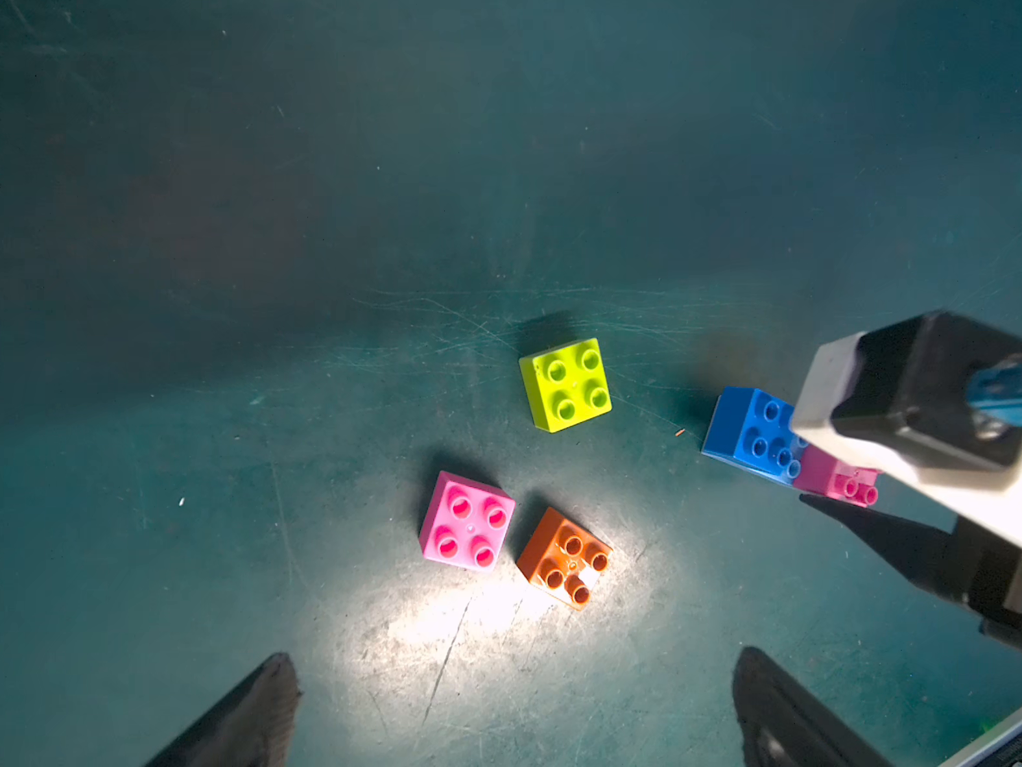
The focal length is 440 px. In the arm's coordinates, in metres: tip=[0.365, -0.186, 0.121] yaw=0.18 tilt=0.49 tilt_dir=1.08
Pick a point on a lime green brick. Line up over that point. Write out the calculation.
Lime green brick: at (565, 383)
Spot straight below the gripper: (451, 503)
Gap right in the image ≈ 0.050 m
Gap up in the image ≈ 0.044 m
Image right, in the arm's axes = (cos(yaw), sin(yaw)) = (cos(0.18), sin(0.18)) = (0.984, 0.179)
Image up, in the arm's axes = (-sin(yaw), cos(yaw)) = (-0.179, 0.984)
Move = gap right · image right + gap up · image up = 0.050 · (0.984, 0.179) + 0.044 · (-0.179, 0.984) = (0.041, 0.052) m
Goal = tip + move = (0.365, -0.186) + (0.041, 0.052) = (0.406, -0.134) m
Distance to move = √(0.041² + 0.052²) = 0.066 m
Lined up before moving (within 0.02 m)? 0.066 ≥ 0.02, so no
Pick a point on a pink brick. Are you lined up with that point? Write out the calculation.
Pink brick: at (469, 521)
Spot straight below the gripper: (451, 503)
Gap right in the image ≈ 0.008 m
Gap up in the image ≈ -0.008 m
Image right, in the arm's axes = (cos(yaw), sin(yaw)) = (cos(0.18), sin(0.18)) = (0.984, 0.179)
Image up, in the arm's axes = (-sin(yaw), cos(yaw)) = (-0.179, 0.984)
Move = gap right · image right + gap up · image up = 0.008 · (0.984, 0.179) + (-0.008) · (-0.179, 0.984) = (0.009, -0.006) m
Goal = tip + move = (0.365, -0.186) + (0.009, -0.006) = (0.374, -0.192) m
Distance to move = √(0.009² + (-0.006)²) = 0.011 m
Lined up (within 0.02 m)? 0.011 < 0.02, so yes
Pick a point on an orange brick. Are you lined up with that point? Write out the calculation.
Orange brick: at (563, 557)
Spot straight below the gripper: (451, 503)
Gap right in the image ≈ 0.051 m
Gap up in the image ≈ -0.030 m
Image right, in the arm's axes = (cos(yaw), sin(yaw)) = (cos(0.18), sin(0.18)) = (0.984, 0.179)
Image up, in the arm's axes = (-sin(yaw), cos(yaw)) = (-0.179, 0.984)
Move = gap right · image right + gap up · image up = 0.051 · (0.984, 0.179) + (-0.030) · (-0.179, 0.984) = (0.056, -0.020) m
Goal = tip + move = (0.365, -0.186) + (0.056, -0.020) = (0.421, -0.206) m
Distance to move = √(0.056² + (-0.020)²) = 0.059 m
Lined up (within 0.02 m)? 0.059 ≥ 0.02, so no
